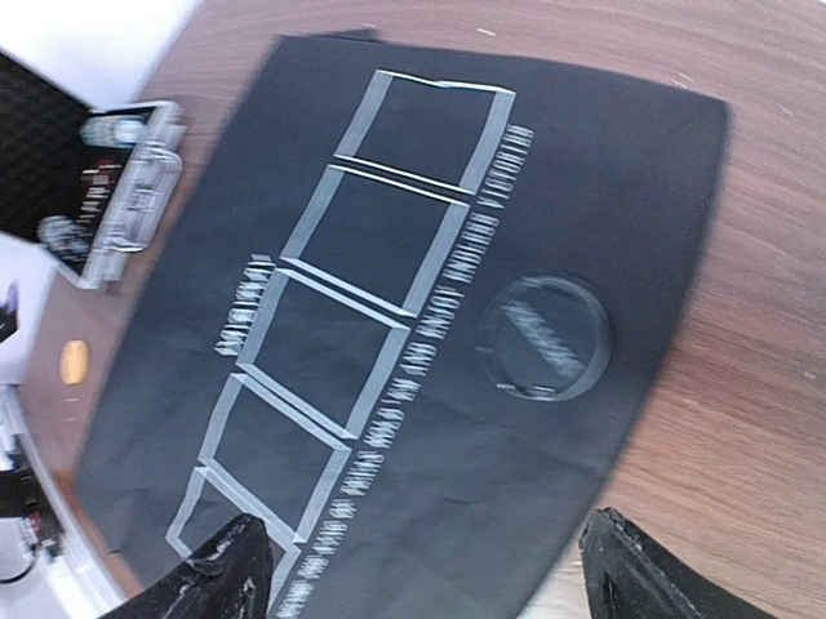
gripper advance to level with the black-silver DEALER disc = 11.7 cm.
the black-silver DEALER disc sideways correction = 5.8 cm right.
